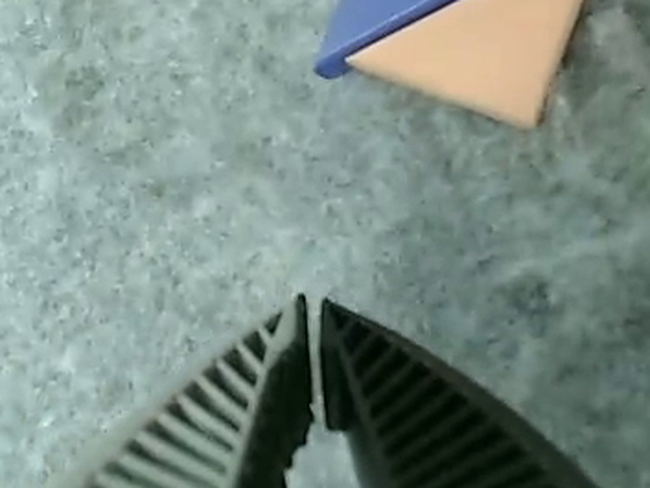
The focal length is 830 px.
Between the peach triangle @ x=488, y=39 and the point at x=4, y=192, what's the distance?
11.4 centimeters
Tell which is farther away: the point at x=291, y=177 or the peach triangle @ x=488, y=39.
The point at x=291, y=177
How far does the point at x=104, y=474 lie from the point of view of this shot?
9.3 centimeters
How far off is the point at x=588, y=293 from whoever took this picture?
13.2 centimeters
Between the point at x=404, y=166 and the point at x=21, y=126, which is at greater depth?
The point at x=21, y=126
Is the point at x=4, y=192 or the point at x=610, y=67 the nearer one?
The point at x=610, y=67
Determine the distance from the point at x=104, y=474 to the point at x=21, y=126.
11.6 centimeters
